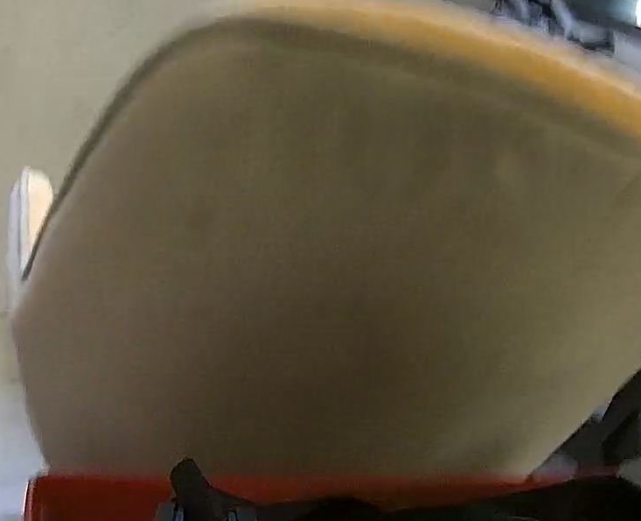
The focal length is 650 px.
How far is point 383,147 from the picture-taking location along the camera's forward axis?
0.243 meters

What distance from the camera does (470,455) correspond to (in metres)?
0.414

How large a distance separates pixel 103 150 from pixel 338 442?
0.694ft

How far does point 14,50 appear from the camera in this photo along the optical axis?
1.236m

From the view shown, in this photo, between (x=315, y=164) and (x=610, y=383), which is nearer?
(x=315, y=164)

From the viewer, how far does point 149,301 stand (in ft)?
0.953

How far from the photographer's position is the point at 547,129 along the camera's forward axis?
24.6cm

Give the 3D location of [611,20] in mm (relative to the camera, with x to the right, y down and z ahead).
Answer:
(812, -673, 1591)

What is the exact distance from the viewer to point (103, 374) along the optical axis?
32.5 centimetres

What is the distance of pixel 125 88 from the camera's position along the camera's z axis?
23.3cm

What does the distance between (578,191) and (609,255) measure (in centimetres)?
5.6

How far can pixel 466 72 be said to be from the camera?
228mm

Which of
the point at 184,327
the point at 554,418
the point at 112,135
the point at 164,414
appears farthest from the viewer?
the point at 554,418

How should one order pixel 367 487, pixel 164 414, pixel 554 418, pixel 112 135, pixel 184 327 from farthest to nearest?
pixel 554 418 > pixel 164 414 > pixel 184 327 > pixel 367 487 > pixel 112 135

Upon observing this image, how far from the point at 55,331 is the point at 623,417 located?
43.34 inches

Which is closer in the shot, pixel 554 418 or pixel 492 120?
pixel 492 120

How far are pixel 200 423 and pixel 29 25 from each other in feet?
3.932

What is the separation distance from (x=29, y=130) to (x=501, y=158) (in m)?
1.304

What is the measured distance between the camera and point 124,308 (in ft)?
0.967

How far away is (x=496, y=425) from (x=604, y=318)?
9.8cm

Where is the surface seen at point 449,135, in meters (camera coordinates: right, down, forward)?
(0.049, -0.048, 0.242)

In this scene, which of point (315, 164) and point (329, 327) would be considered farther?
point (329, 327)

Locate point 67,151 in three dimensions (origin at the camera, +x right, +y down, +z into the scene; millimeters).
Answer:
(-554, -259, 1383)
